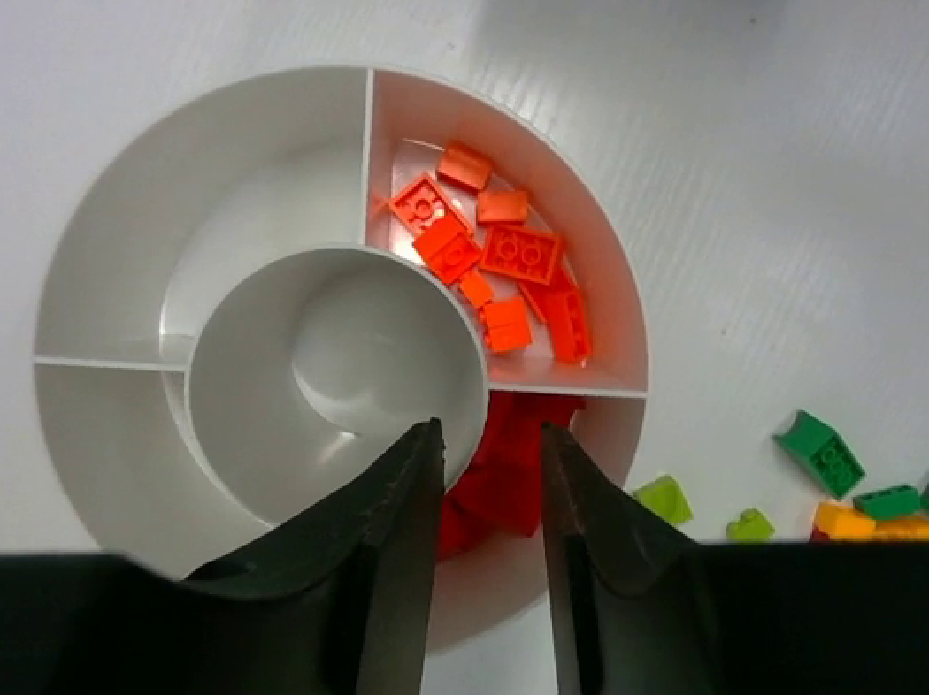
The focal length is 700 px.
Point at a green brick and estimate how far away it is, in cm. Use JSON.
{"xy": [818, 450], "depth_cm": 26.1}
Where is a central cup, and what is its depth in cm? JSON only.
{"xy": [338, 345], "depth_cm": 20.8}
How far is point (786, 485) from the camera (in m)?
0.276
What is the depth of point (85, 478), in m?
0.179
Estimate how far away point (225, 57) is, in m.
0.242
